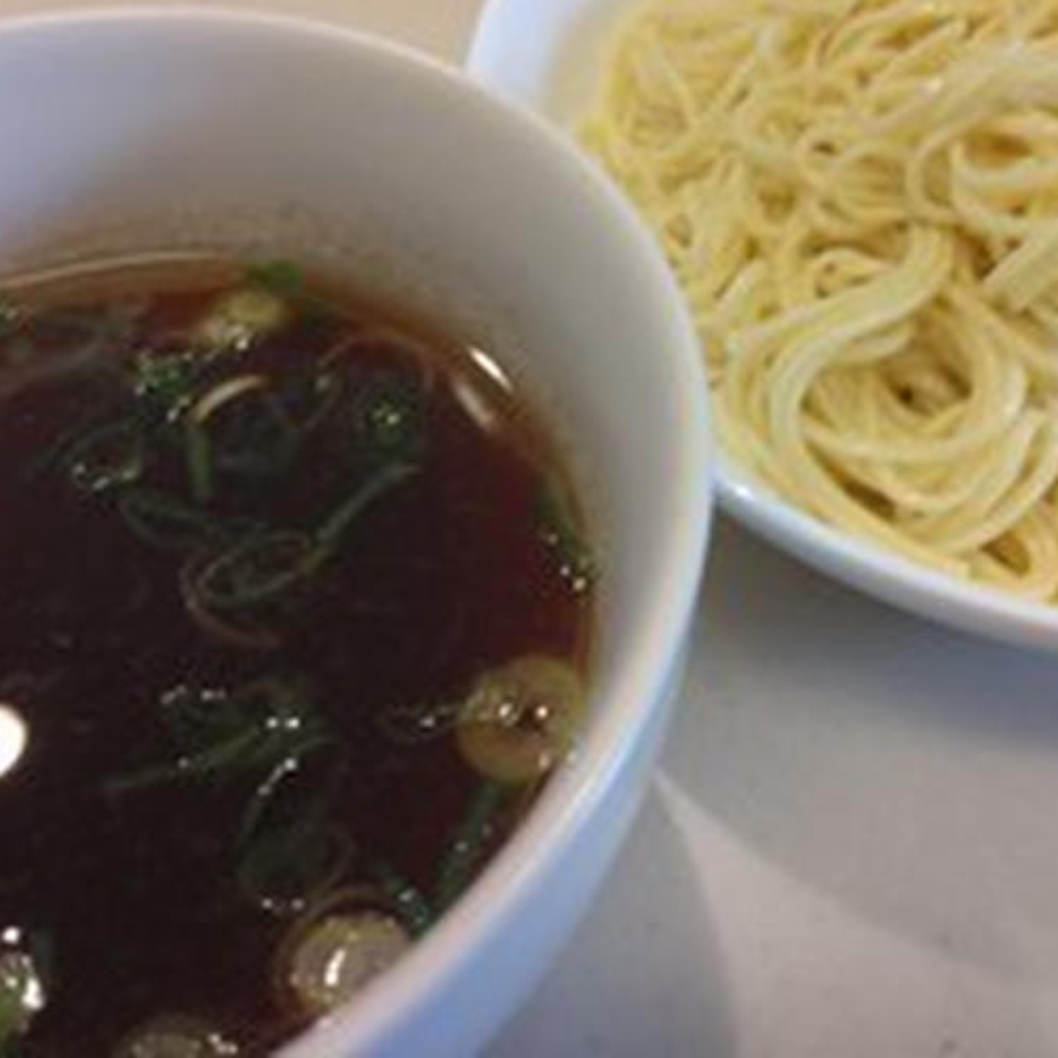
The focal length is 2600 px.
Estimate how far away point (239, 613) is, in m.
0.333
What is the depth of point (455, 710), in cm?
32.2
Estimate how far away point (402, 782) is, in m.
0.315
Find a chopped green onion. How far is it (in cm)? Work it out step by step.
Location: (469, 843)
Edge pixels: (438, 913), (499, 782)
Apparent size = √((499 - 438)² + (913 - 782)²) = 145 px
Physical size ≈ 1.7 cm
Depth = focal length × physical size / apparent size = 2600 × 1.7 / 145 = 30.5 cm
